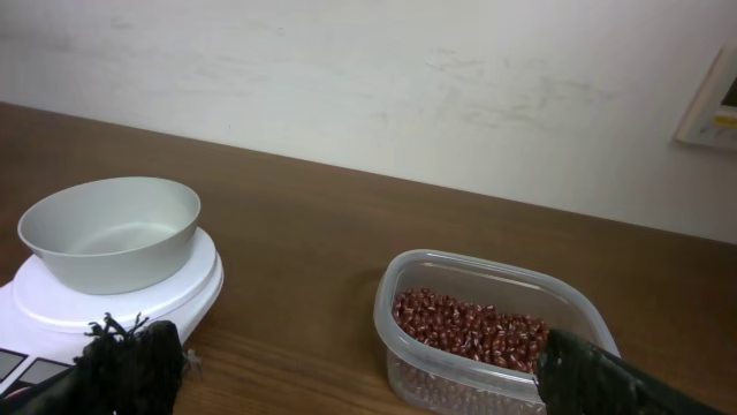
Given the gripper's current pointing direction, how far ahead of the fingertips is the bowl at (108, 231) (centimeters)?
Something like 22.0cm.

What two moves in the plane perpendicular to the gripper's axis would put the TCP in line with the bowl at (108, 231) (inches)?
The gripper should go 9.1in to the left and 3.4in down.

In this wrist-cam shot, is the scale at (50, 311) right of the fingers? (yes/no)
no

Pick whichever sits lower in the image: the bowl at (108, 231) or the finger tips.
In the image, the finger tips appear lower than the bowl at (108, 231).

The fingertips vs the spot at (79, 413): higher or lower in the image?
The fingertips are higher in the image.

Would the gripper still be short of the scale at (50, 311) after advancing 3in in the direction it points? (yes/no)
yes

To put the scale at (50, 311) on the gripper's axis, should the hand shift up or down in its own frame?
It's down in the gripper's frame.

